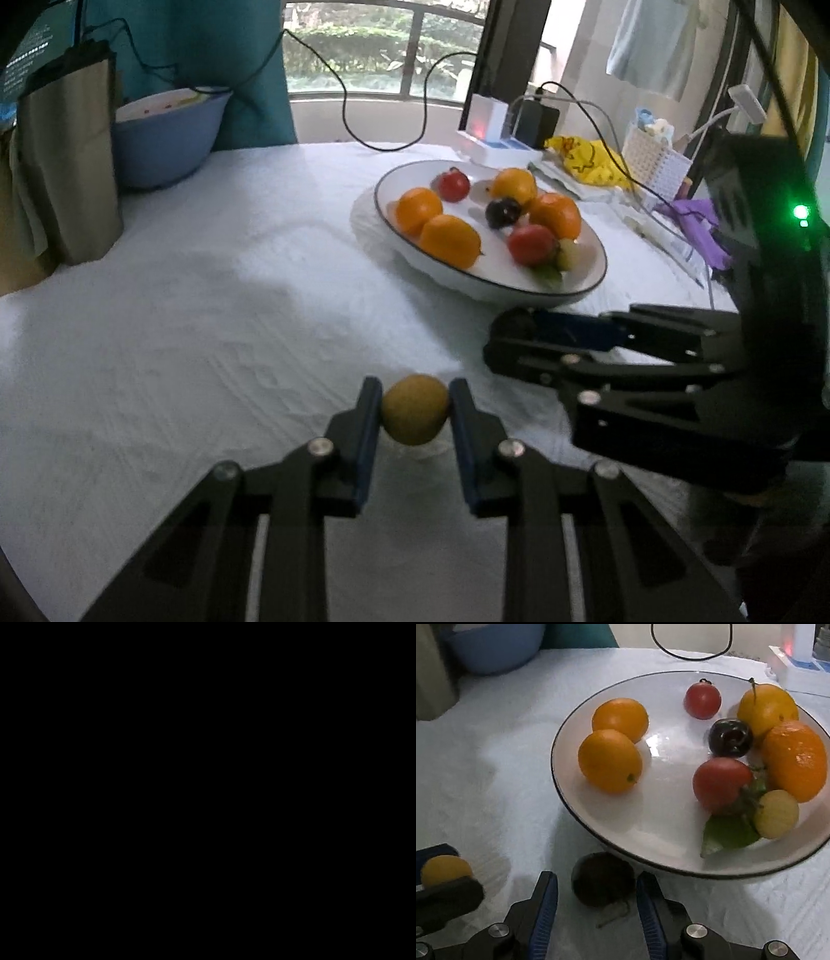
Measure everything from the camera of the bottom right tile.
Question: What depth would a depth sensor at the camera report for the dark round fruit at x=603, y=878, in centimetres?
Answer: Approx. 11.2 cm.

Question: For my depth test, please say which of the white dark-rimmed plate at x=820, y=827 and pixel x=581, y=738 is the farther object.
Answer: Pixel x=581, y=738.

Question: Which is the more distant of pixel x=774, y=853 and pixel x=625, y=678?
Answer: Pixel x=625, y=678.

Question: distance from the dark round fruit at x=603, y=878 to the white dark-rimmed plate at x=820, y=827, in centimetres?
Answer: Approx. 10.6 cm.

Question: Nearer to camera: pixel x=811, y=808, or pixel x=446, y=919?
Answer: Pixel x=446, y=919.

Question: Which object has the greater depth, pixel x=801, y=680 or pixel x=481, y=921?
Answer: Pixel x=801, y=680.

